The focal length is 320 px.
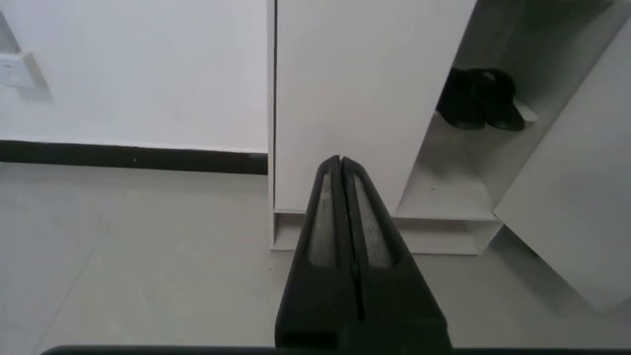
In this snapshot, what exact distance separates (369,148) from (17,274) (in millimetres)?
690

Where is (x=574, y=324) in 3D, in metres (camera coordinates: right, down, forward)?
(0.510, 0.284, 0.621)

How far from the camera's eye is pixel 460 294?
2.122 ft

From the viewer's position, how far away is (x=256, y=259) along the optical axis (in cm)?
66.0

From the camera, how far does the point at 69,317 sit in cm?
55.2

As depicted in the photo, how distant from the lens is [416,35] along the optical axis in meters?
0.38

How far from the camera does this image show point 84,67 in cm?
64.7

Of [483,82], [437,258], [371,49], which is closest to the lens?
[371,49]

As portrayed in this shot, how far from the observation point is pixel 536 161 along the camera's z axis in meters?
0.53

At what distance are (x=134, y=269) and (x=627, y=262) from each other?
0.81 metres

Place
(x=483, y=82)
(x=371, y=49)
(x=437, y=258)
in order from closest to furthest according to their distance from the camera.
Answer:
(x=371, y=49) → (x=483, y=82) → (x=437, y=258)

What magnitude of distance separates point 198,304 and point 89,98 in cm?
50.2

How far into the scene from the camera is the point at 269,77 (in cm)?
40.3

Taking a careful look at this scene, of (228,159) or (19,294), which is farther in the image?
(228,159)

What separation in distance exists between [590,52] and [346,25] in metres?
0.37

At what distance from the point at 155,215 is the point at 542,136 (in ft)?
2.54

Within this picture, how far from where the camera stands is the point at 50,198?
28.60 inches

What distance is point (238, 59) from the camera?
0.64 m

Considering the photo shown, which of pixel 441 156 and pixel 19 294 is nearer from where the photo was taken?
pixel 19 294

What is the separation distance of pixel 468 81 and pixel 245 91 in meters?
0.44

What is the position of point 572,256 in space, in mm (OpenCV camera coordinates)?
(417, 124, 512)

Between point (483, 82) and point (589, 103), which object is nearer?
point (589, 103)

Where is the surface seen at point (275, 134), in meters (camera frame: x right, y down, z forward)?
(-0.056, -0.066, 0.466)
